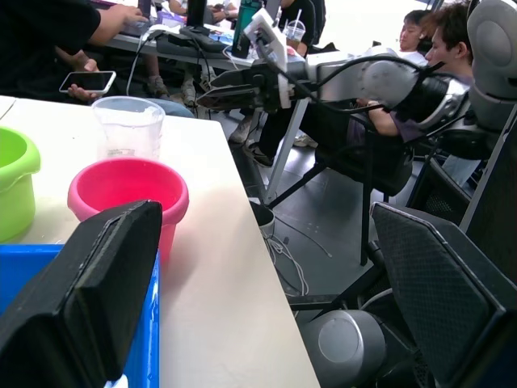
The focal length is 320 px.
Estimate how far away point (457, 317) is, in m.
0.062
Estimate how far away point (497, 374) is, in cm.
6.1
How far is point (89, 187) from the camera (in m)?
0.302
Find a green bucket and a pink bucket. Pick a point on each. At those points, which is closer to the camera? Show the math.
Green bucket: at (20, 162), depth ≈ 28.8 cm
Pink bucket: at (114, 182), depth ≈ 33.0 cm
Compare the depths: 28.8 < 33.0
Closer: green bucket
